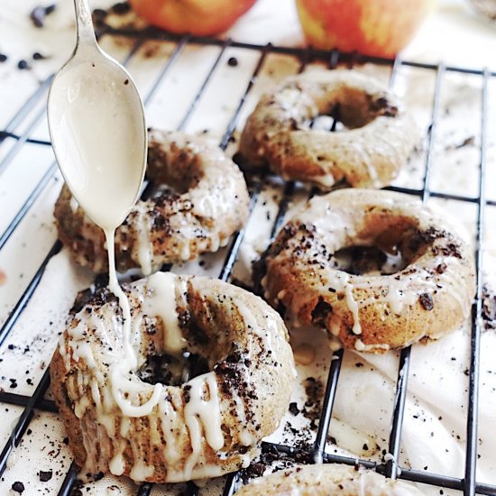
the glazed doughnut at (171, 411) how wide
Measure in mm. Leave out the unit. 79
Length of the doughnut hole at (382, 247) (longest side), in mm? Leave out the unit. 41
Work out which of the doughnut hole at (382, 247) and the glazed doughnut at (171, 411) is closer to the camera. glazed doughnut
